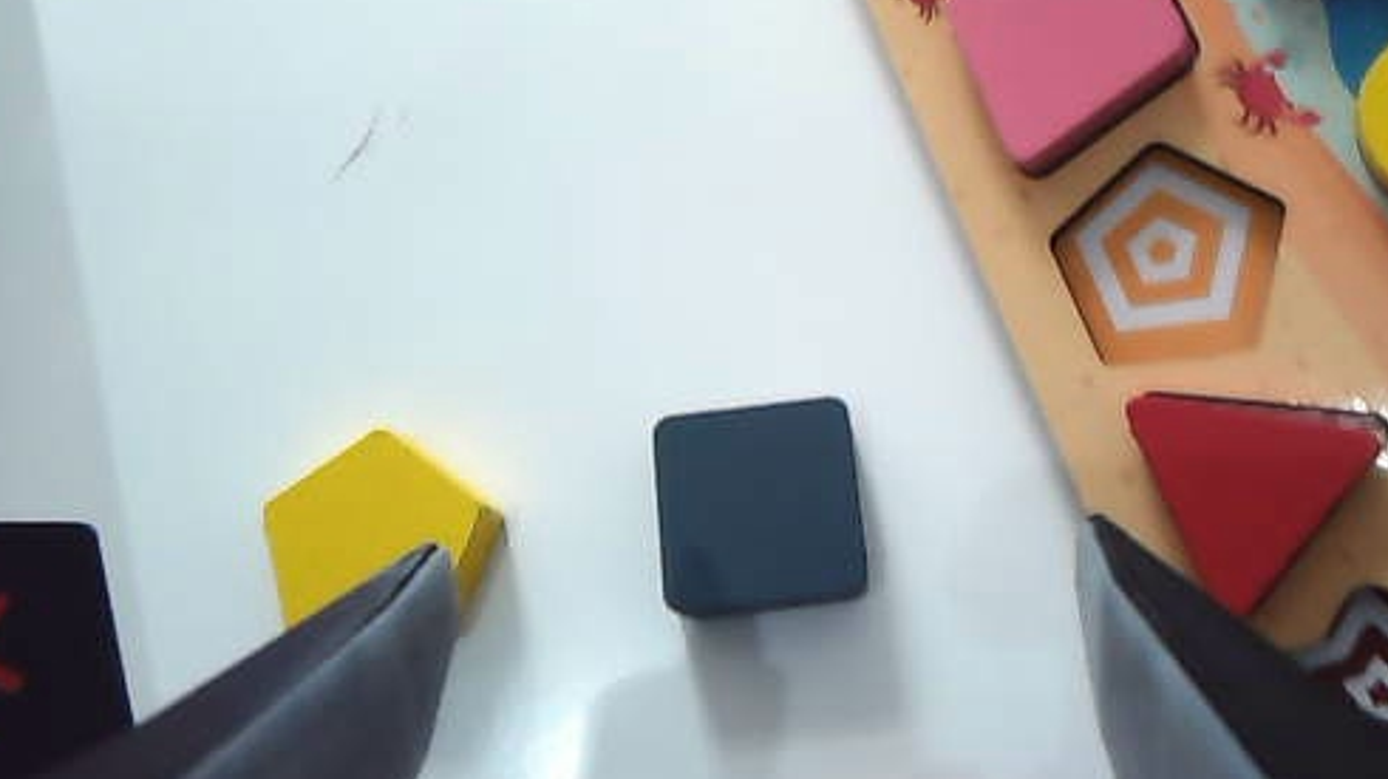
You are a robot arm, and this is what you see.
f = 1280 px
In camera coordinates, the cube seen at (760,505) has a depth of 0.202 m.
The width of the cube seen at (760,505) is 0.032 m.
